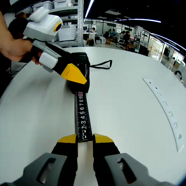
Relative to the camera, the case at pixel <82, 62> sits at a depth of 0.165 meters.
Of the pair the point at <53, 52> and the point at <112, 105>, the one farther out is the point at <112, 105>.
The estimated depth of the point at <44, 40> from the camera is 0.132 meters.
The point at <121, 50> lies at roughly 0.583 meters from the camera.
